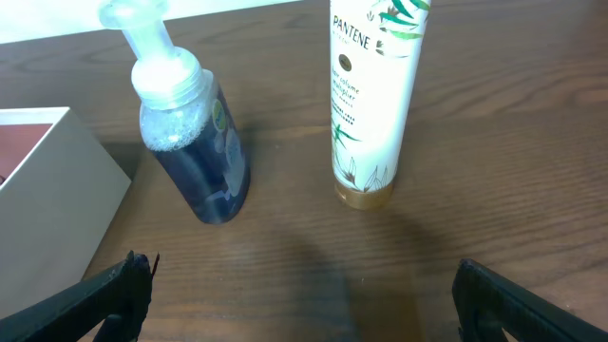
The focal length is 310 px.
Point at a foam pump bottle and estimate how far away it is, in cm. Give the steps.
Location: (186, 123)
Edge pixels: (140, 121), (221, 91)
Apparent size = √((221 − 140)² + (121 − 91)²) = 86 px
True size ≈ 5.7 cm
Depth = focal length × true size ÷ apparent size = 310 × 5.7 ÷ 86 = 20.5 cm
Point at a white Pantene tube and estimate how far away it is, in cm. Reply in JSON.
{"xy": [376, 33], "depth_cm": 14.0}
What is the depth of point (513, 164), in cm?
26.1
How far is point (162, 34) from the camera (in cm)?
17.0
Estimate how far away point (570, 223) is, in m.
0.22
